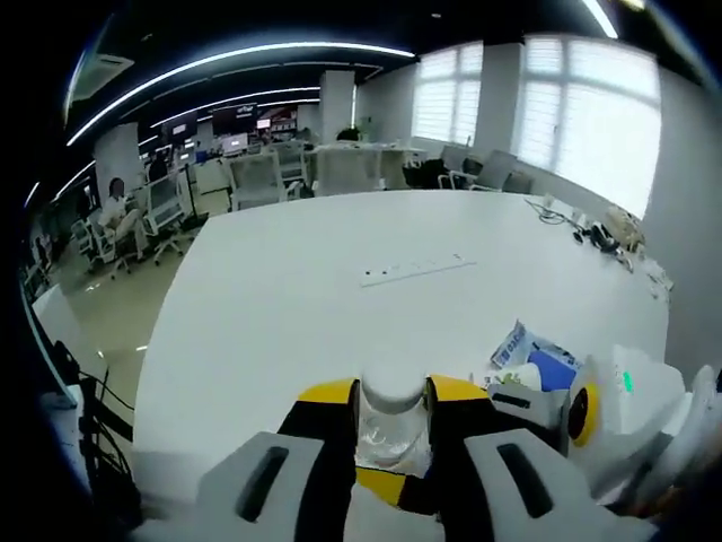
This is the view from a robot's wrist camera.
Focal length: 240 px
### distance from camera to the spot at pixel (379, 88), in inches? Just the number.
173.0

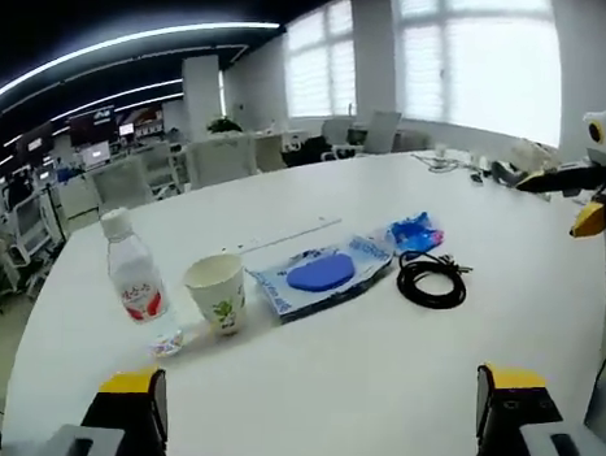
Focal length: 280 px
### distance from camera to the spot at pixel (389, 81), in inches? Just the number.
103.1

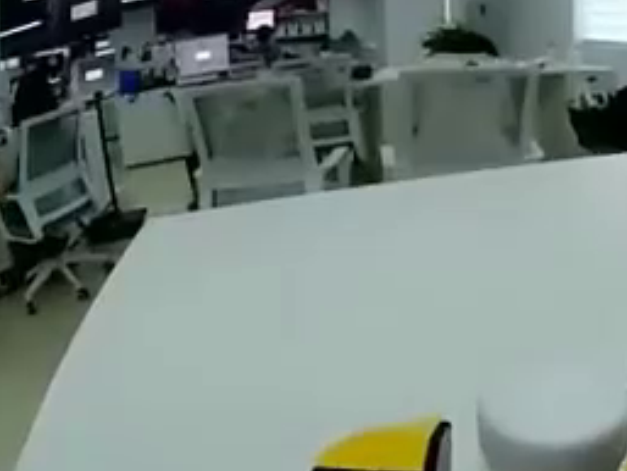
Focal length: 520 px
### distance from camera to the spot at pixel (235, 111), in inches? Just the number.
69.2

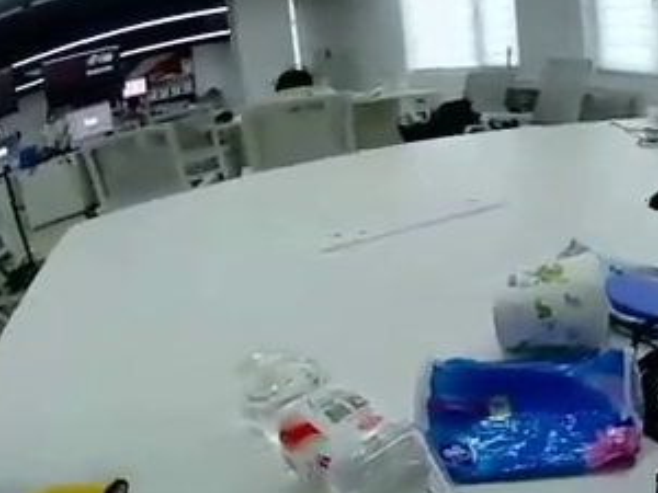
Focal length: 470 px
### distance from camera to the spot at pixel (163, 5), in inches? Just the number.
216.8

